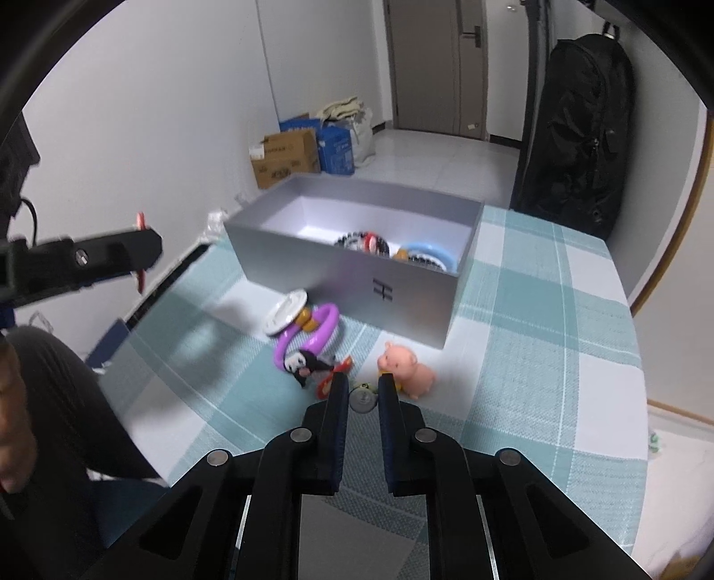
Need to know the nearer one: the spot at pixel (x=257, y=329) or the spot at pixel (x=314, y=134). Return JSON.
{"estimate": "spot at pixel (x=257, y=329)"}
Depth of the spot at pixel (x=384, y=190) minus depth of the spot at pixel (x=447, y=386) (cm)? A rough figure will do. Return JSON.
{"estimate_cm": 6}
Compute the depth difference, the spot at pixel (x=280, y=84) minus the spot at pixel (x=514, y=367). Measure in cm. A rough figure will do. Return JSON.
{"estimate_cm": 84}
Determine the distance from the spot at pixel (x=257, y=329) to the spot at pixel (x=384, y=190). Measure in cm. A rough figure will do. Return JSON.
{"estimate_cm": 15}
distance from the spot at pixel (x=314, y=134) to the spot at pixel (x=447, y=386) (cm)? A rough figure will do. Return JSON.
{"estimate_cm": 125}
